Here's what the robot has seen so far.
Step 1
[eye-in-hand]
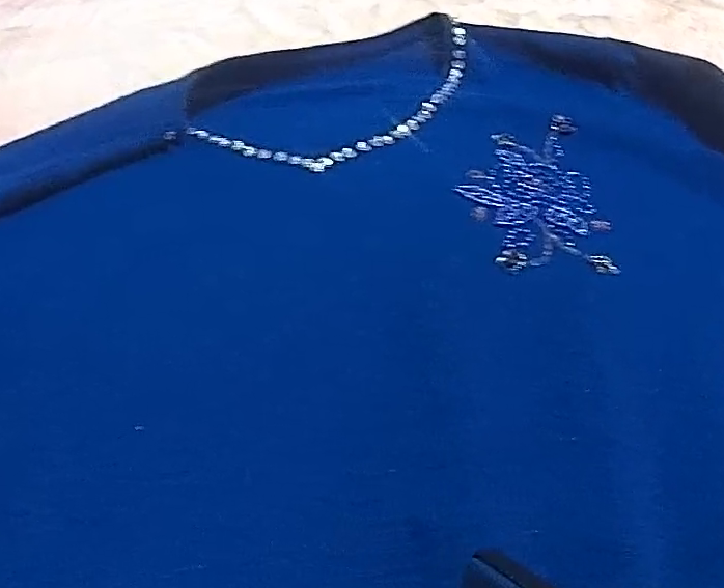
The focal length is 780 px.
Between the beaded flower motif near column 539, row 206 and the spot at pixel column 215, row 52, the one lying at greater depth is the spot at pixel column 215, row 52.
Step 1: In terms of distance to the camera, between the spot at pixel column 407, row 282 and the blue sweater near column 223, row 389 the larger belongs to the spot at pixel column 407, row 282.
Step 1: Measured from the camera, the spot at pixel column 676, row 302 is 0.265 m away.
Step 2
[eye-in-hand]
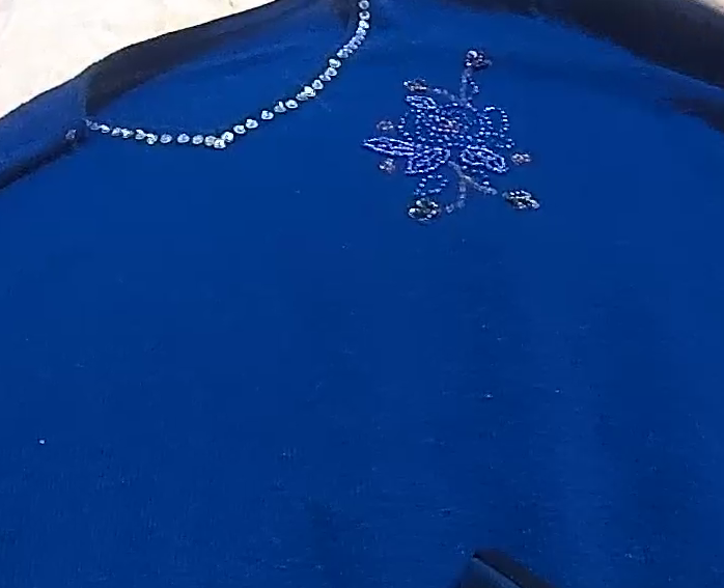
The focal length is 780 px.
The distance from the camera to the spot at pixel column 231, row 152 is 0.305 m.
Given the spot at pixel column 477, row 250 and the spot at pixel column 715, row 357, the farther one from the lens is the spot at pixel column 477, row 250.
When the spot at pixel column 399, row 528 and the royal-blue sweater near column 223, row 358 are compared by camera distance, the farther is the royal-blue sweater near column 223, row 358.
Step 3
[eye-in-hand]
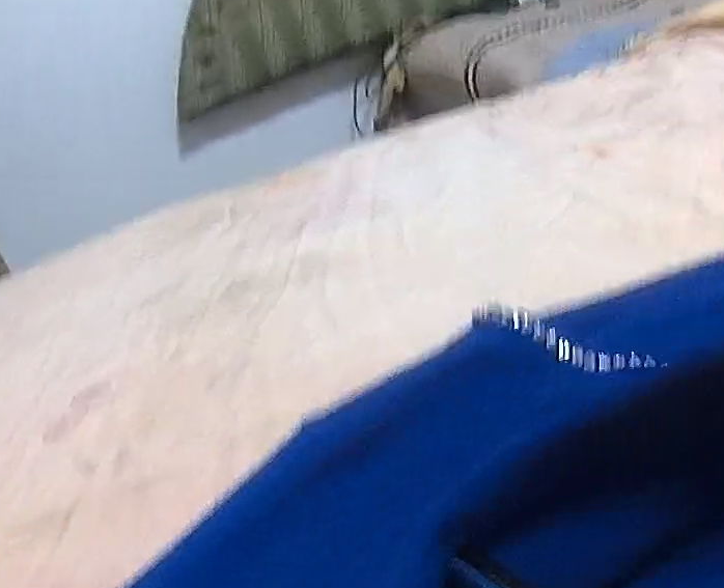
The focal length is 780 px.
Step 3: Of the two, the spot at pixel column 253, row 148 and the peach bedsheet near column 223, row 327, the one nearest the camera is the peach bedsheet near column 223, row 327.
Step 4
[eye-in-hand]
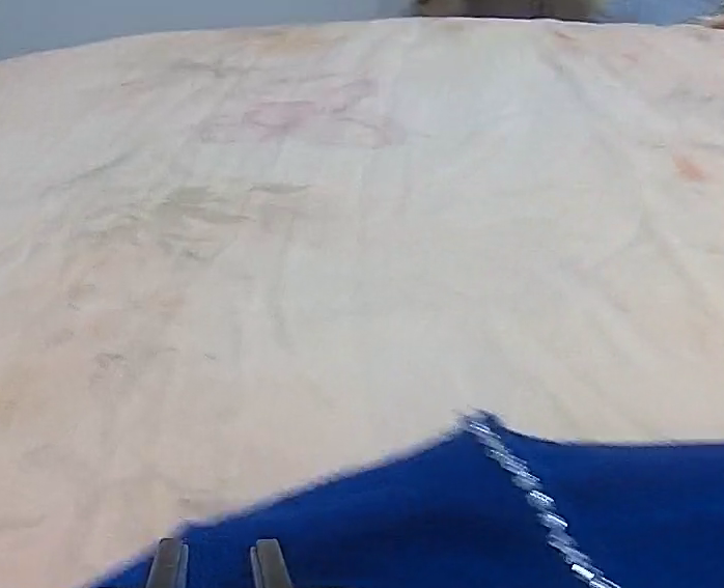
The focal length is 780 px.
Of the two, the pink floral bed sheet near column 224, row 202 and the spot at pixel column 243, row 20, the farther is the spot at pixel column 243, row 20.
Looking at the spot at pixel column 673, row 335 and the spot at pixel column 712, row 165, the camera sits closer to the spot at pixel column 673, row 335.
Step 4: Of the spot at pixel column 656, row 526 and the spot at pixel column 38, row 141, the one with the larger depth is the spot at pixel column 38, row 141.
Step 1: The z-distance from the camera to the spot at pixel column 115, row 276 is 0.273 m.
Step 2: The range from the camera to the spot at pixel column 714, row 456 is 0.180 m.
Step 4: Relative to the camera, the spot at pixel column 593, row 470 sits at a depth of 0.229 m.
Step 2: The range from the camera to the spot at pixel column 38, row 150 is 0.324 m.
